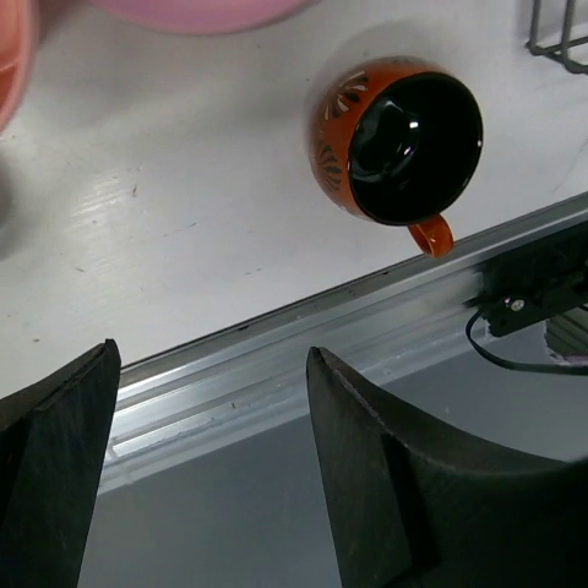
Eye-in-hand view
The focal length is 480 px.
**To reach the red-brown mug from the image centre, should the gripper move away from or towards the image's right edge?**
towards

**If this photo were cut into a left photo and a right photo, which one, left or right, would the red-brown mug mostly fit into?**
right

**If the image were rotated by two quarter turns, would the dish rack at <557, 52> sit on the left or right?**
left

